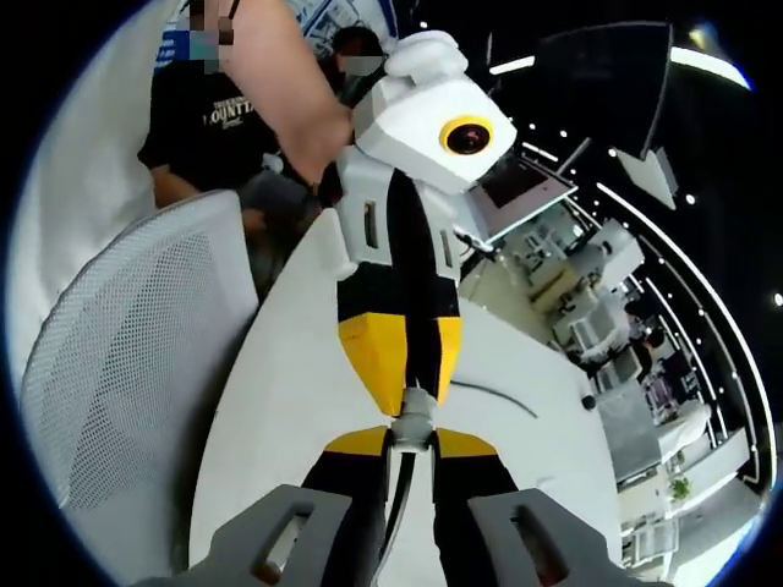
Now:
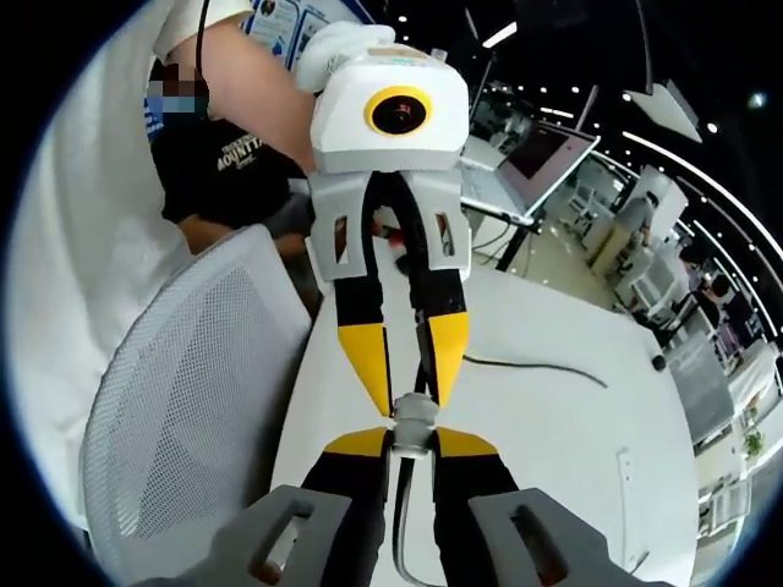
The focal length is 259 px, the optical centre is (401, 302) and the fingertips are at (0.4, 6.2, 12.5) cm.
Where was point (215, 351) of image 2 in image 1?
[160, 317]
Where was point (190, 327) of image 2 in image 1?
[140, 285]
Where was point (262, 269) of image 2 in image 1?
[224, 239]
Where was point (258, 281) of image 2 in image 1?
[218, 251]
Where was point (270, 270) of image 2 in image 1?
[232, 242]
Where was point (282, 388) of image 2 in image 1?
[218, 369]
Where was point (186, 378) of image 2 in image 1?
[126, 341]
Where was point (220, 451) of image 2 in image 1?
[150, 427]
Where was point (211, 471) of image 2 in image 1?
[139, 446]
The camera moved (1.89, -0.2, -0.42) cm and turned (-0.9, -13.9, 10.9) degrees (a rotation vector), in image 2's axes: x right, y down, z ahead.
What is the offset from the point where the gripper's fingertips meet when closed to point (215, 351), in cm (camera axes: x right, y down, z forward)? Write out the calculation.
In image 1: (160, 317)
Lens distortion: too large to triangulate
Depth ≈ 20.4 cm
Right of the camera ≈ -18.3 cm
Down from the camera ≈ 4.8 cm
Offset = (right, down, depth) - fingertips = (-18.3, 4.8, 20.4) - (0.4, 6.2, 12.5) = (-18.7, -1.4, 7.9) cm
Would closing now pinch that exact spot? no
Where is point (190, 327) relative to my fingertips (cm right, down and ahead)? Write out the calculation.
In image 1: (140, 285)
Lens distortion: too large to triangulate
Depth ≈ 17.6 cm
Right of the camera ≈ -19.1 cm
Down from the camera ≈ 2.2 cm
Offset = (right, down, depth) - fingertips = (-19.1, 2.2, 17.6) - (0.4, 6.2, 12.5) = (-19.5, -4.0, 5.1) cm
Would closing now pinch that exact spot? no
